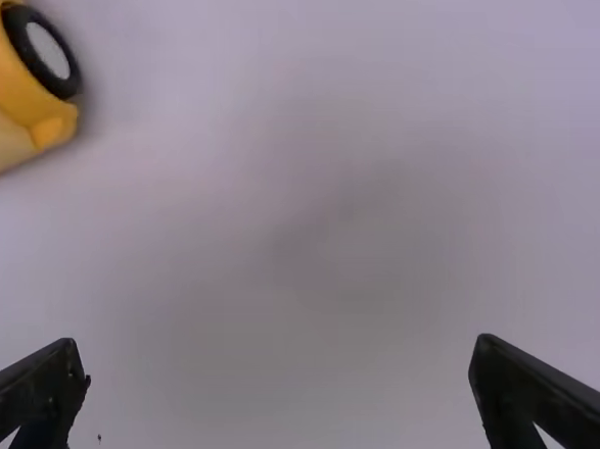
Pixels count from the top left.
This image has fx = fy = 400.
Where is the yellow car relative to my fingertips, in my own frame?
left 7cm / up 6cm / forward 3cm
